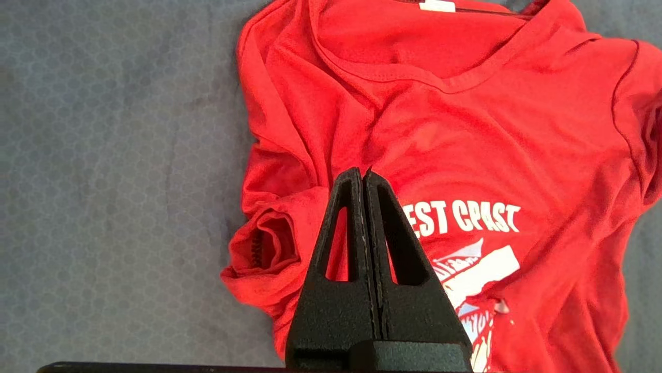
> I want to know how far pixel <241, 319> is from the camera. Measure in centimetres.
about 21 cm
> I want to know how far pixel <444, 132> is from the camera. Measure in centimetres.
about 26 cm
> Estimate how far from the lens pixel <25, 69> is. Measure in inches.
about 7 in
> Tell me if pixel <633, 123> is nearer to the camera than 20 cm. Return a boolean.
false
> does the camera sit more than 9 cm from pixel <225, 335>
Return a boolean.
true
